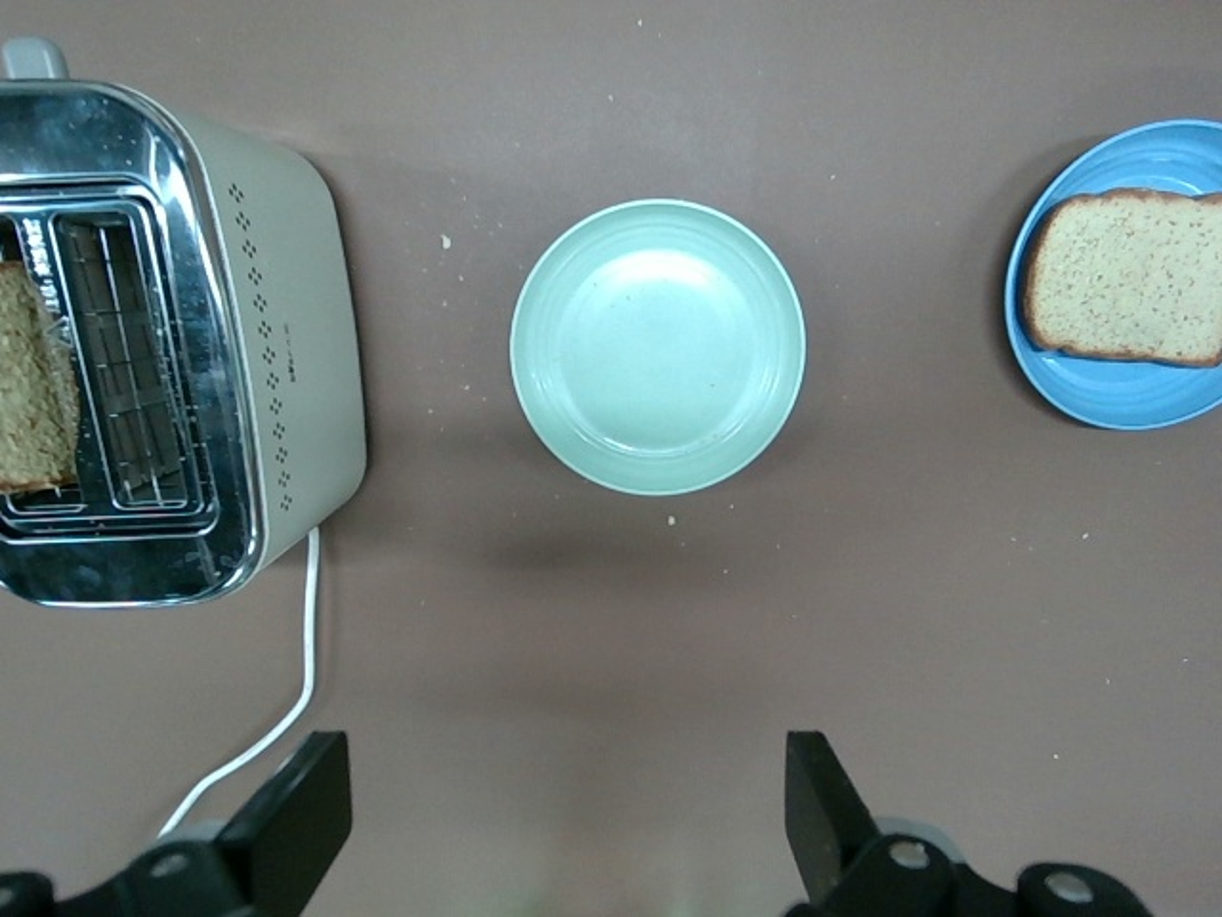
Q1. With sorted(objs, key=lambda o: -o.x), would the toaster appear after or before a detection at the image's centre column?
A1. after

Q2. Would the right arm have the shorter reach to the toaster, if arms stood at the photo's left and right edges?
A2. no

